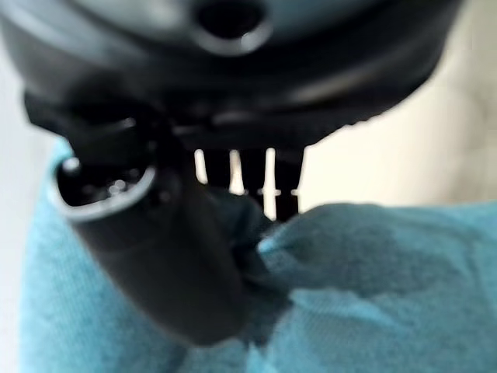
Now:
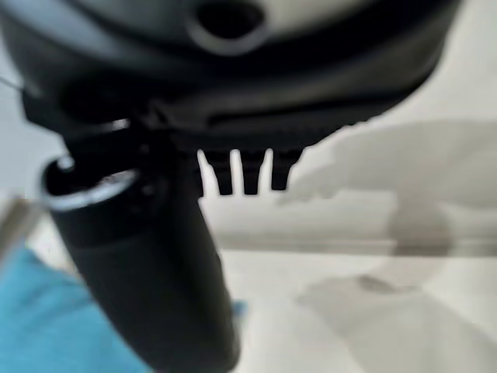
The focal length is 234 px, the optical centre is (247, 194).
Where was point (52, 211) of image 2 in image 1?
on the gripper
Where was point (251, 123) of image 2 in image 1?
on the gripper
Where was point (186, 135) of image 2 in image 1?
on the gripper
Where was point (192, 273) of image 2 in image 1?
on the gripper
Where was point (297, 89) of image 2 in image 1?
on the gripper
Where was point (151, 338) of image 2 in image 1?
on the gripper
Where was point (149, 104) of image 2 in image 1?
on the gripper
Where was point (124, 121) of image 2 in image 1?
on the gripper
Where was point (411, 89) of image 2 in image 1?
on the gripper
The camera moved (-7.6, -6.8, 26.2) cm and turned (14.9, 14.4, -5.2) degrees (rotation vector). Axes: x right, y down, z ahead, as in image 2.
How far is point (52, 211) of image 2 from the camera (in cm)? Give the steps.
In image 1: it moves with the camera, so can't triangulate
Depth by eye: about 5.0 cm
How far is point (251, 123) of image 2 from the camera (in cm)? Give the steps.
In image 1: it moves with the camera, so can't triangulate
Depth by eye: about 6.0 cm
